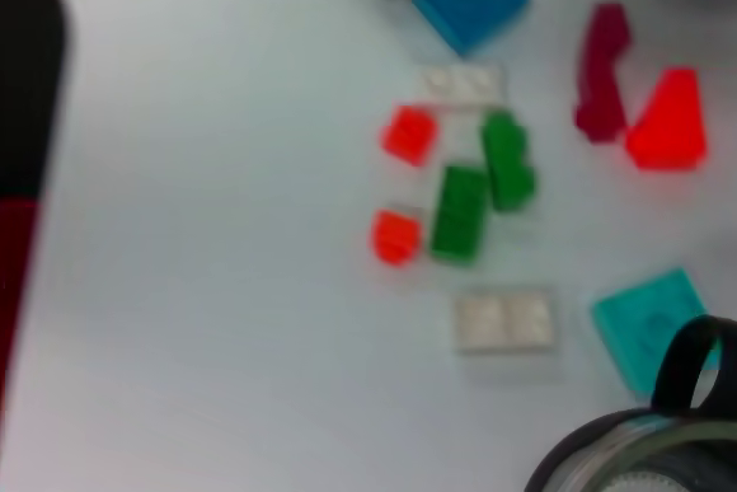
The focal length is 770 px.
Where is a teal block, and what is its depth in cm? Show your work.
Pixel: (639, 321)
Edge pixels: (612, 354), (704, 308)
Size in the image = √((704 - 612)² + (354 - 308)²) = 103 px
Actual size ≈ 3.2 cm
Distance = focal length · actual size / size in the image = 770 · 3.2 / 103 = 23.9 cm
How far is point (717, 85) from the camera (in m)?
0.274
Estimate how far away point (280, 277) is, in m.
0.257
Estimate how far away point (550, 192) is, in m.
0.263
